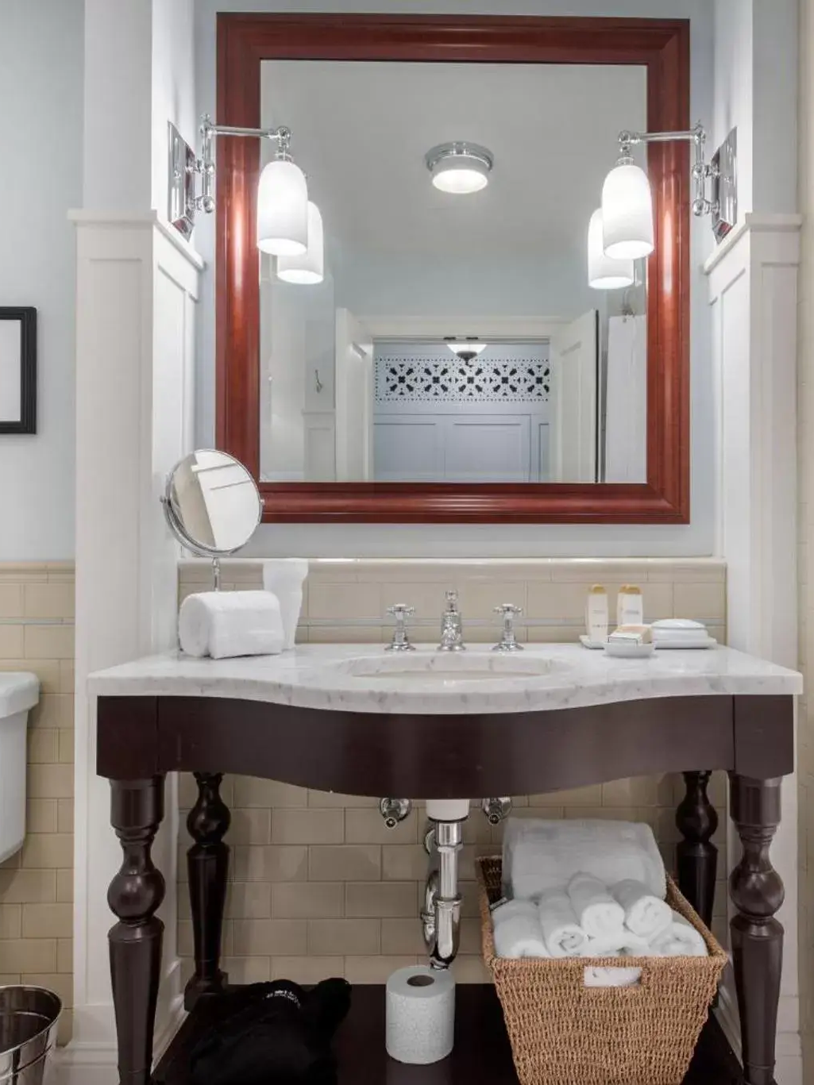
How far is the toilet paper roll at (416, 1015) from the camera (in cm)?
148.8
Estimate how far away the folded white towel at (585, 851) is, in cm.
153.9
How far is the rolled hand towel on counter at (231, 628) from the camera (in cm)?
146.6
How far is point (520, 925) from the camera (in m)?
1.382
